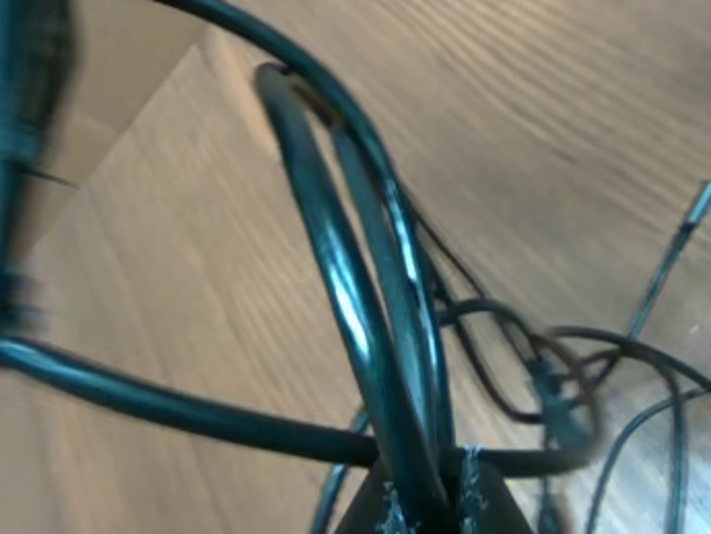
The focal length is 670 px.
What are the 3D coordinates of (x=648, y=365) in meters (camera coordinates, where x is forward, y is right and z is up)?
(0.358, 0.164, -0.056)

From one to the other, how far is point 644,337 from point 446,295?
0.140 m

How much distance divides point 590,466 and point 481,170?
217 millimetres

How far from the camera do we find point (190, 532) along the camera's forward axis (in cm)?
54.9

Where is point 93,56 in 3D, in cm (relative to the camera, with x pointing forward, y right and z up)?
(75.8, -27.7, 22.6)

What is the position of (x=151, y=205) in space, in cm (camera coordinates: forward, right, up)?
(73.3, -20.9, 6.5)

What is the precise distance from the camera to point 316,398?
1.667ft

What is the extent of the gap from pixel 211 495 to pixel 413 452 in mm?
503

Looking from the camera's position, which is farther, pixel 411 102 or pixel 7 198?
pixel 411 102

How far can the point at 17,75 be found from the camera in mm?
101

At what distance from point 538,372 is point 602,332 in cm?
4.6

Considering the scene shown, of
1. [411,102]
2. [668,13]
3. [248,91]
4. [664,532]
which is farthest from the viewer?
[248,91]

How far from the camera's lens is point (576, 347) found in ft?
1.279

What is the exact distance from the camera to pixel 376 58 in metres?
0.582

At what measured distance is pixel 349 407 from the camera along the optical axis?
1.594ft

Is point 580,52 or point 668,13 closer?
point 668,13

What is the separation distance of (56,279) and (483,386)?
22.55 inches

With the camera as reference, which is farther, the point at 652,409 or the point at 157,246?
the point at 157,246

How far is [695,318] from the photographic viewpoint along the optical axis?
34.9cm

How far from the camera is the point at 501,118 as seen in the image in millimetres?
476

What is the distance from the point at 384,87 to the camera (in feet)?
1.853

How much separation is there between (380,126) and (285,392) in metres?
0.225

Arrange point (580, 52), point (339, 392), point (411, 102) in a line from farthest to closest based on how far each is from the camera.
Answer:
point (411, 102) → point (339, 392) → point (580, 52)
